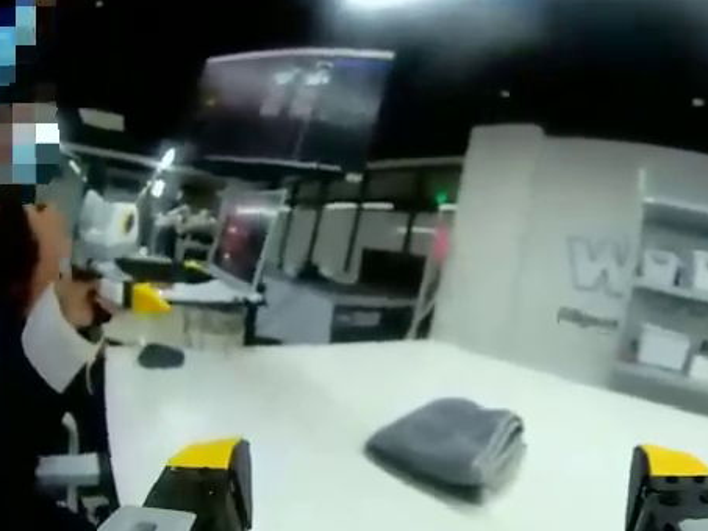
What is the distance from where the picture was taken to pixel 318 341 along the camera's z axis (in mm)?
2479

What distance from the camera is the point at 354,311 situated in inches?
102.34

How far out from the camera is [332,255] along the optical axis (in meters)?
5.216

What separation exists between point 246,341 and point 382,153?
4361mm

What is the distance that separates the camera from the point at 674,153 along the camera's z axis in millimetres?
1719

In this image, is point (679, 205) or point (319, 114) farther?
point (679, 205)

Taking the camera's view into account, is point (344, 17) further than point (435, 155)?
No

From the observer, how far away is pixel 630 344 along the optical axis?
5.950ft

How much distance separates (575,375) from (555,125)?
90.63 inches

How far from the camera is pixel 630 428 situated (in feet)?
1.613

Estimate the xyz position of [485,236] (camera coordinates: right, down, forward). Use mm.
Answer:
(1136, -268, 2744)

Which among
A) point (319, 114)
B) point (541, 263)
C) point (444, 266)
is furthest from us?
point (444, 266)

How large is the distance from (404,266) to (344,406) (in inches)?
133.22

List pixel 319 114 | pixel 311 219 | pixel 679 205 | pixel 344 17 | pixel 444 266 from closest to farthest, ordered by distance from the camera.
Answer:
pixel 319 114 → pixel 679 205 → pixel 344 17 → pixel 444 266 → pixel 311 219

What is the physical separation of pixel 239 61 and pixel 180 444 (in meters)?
0.936

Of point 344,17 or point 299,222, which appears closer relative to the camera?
point 344,17

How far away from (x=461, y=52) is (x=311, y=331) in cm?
252.4

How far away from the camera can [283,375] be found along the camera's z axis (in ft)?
2.109

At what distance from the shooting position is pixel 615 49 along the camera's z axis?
1.362m

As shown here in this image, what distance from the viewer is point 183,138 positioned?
0.852 meters

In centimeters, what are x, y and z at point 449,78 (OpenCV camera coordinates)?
(76.7, -173.8, 262.0)

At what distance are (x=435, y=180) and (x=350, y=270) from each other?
5.827 ft

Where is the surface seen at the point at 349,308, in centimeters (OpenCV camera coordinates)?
(-3.8, 33.0, 256.6)
